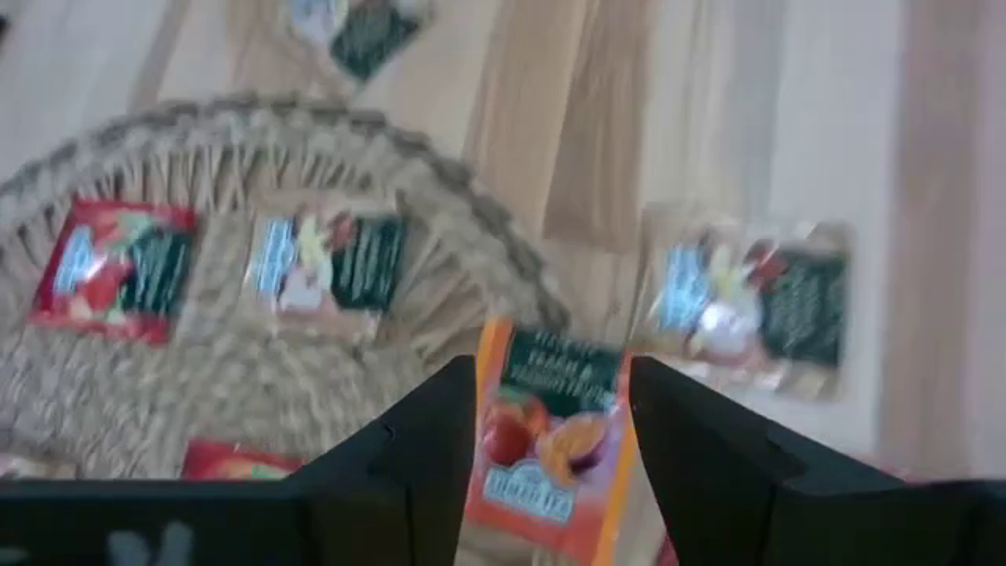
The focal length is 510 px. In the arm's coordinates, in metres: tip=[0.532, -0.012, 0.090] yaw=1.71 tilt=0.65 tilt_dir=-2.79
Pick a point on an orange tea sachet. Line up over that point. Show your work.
Orange tea sachet: at (546, 436)
Going straight down, the gripper lands at: (569, 396)
Gap right in the image: about -0.009 m
Gap up in the image: about -0.015 m
Image right, in the arm's axes = (cos(yaw), sin(yaw)) = (cos(1.71), sin(1.71)) = (-0.139, 0.990)
Image up, in the arm's axes = (-sin(yaw), cos(yaw)) = (-0.990, -0.139)
Move = gap right * image right + gap up * image up = -0.009 * (-0.139, 0.990) + (-0.015) * (-0.990, -0.139) = (0.016, -0.007) m
Goal = tip + move = (0.532, -0.012) + (0.016, -0.007) = (0.548, -0.019) m
Length of the move = sqrt(0.016^2 + (-0.007)^2) = 0.017 m
Already lined up (within 0.02 m)? 0.017 < 0.02, so yes
